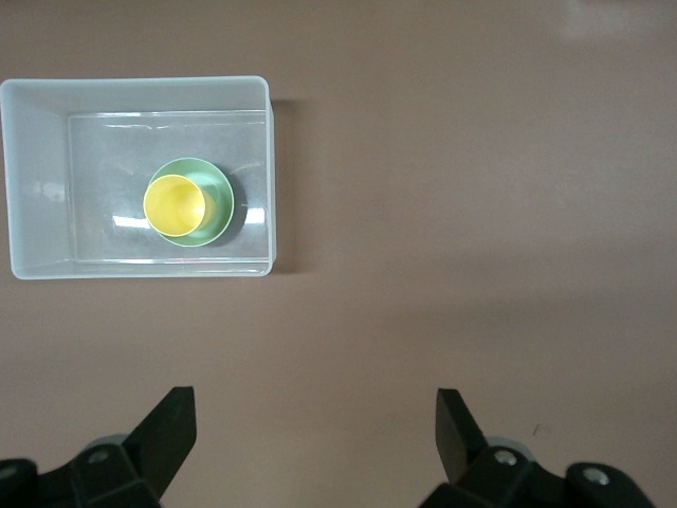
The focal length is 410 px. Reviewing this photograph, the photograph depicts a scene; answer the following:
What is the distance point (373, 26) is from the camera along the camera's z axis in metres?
0.582

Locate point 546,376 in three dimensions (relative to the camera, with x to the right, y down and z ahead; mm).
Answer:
(309, 178, 615)

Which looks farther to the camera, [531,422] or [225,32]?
[531,422]

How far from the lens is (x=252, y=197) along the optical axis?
595 mm

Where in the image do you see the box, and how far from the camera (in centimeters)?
(33, 180), 52.8 centimeters

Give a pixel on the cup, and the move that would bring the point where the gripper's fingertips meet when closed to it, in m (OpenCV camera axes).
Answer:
(176,204), offset (-0.205, -0.132, 0.368)

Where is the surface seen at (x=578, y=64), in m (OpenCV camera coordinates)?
(0.342, -0.282, 0.589)

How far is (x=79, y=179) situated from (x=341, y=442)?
1.793 feet

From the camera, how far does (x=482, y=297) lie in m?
0.606

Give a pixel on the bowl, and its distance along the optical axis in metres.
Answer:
[218,197], 0.550 metres

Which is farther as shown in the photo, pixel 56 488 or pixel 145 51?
pixel 145 51

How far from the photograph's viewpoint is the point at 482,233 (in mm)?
601

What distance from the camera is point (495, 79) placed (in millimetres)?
588

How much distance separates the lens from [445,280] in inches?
23.78

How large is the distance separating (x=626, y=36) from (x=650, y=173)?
0.654 feet

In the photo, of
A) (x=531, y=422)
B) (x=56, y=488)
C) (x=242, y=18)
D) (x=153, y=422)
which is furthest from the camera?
(x=531, y=422)

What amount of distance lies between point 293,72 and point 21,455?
0.695 meters

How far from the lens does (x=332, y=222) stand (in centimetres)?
59.7

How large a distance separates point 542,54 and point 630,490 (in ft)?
2.116

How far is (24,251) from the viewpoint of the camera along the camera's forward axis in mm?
514
